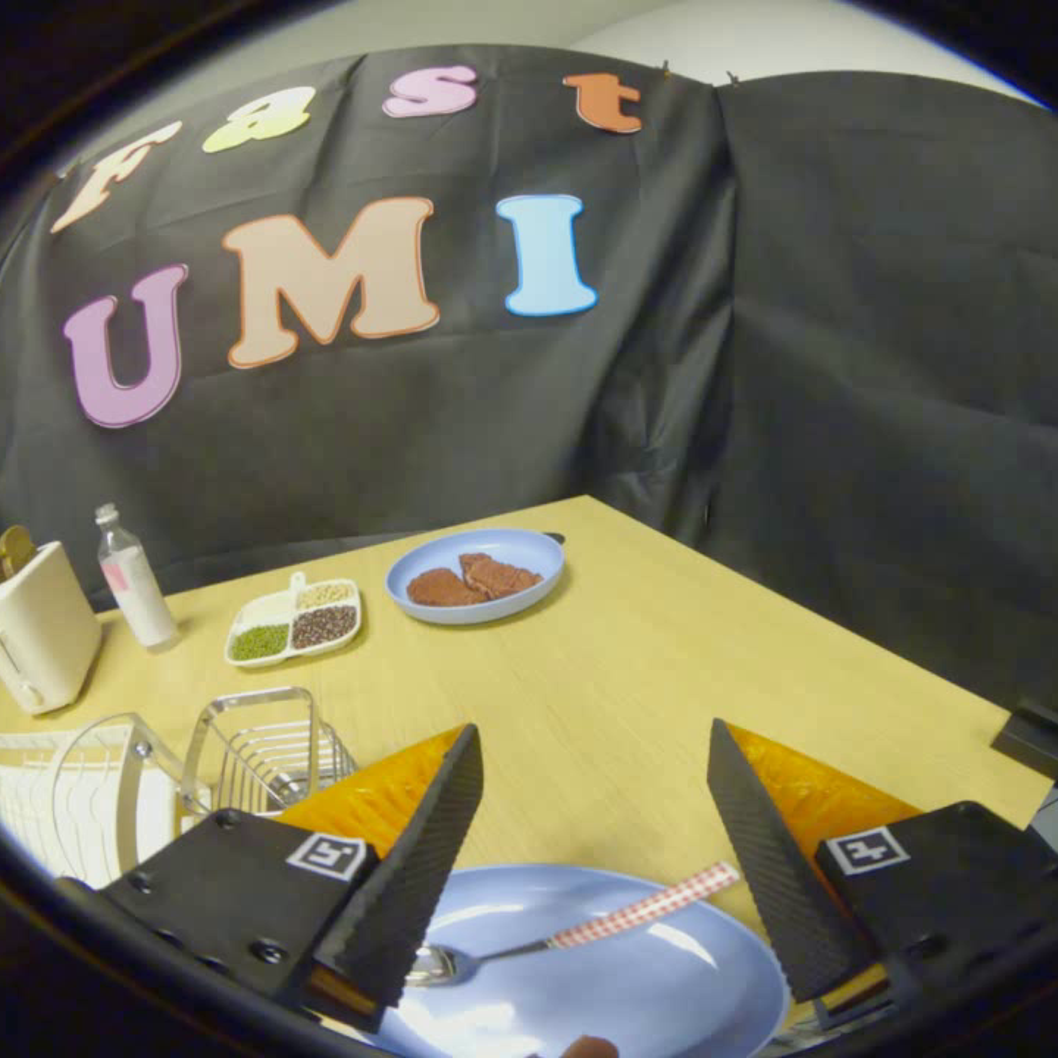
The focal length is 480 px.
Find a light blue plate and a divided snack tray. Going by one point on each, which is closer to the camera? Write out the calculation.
Light blue plate: pixel (525, 548), depth ≈ 62.8 cm
Divided snack tray: pixel (276, 607), depth ≈ 48.6 cm
Compare the depths: 48.6 < 62.8
Closer: divided snack tray
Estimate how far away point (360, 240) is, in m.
0.559
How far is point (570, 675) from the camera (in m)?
0.405
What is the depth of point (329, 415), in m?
0.693
